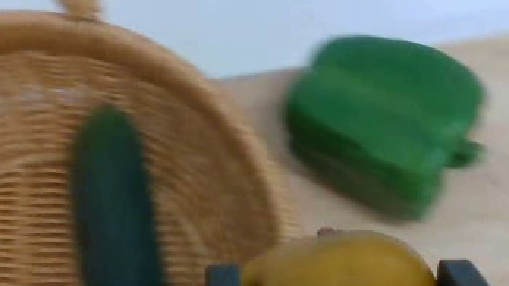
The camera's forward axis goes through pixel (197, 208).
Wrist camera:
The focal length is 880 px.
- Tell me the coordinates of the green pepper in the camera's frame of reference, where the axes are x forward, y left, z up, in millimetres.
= (381, -79, 37)
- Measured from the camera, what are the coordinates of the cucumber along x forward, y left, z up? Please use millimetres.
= (397, 36, -8)
